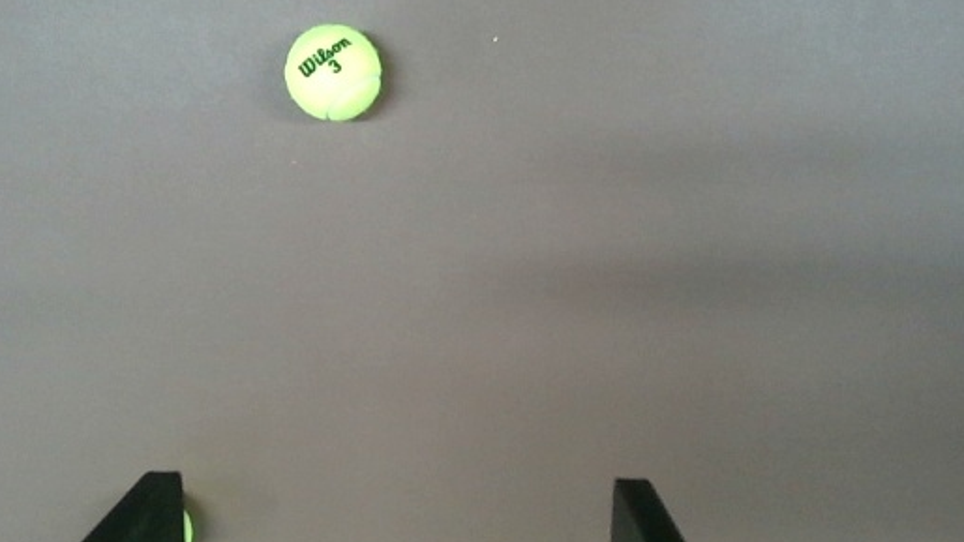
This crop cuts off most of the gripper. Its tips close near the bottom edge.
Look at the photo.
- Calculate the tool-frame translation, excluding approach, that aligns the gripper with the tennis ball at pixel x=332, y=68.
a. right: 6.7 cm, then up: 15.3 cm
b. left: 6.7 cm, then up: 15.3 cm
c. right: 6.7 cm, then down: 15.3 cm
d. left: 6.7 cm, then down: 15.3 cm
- b
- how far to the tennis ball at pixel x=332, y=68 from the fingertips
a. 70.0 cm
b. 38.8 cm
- b
